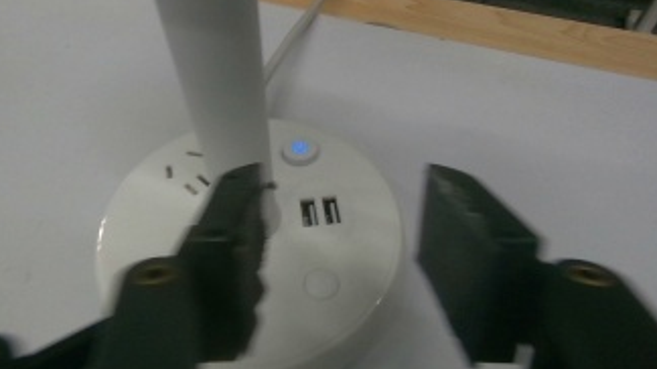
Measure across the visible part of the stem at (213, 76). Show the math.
Physical size ~ 2.1 cm
Edges: (180, 80), (263, 72)
Size in pixels = sqrt((263 - 180)**2 + (80 - 72)**2) = 83 px
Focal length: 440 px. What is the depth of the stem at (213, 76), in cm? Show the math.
Depth = focal length * physical size / size in pixels = 440 * 2.1 / 83 = 11.1 cm
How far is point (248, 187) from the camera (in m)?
0.091
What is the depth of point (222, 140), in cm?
12.5
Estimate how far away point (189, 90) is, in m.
0.113
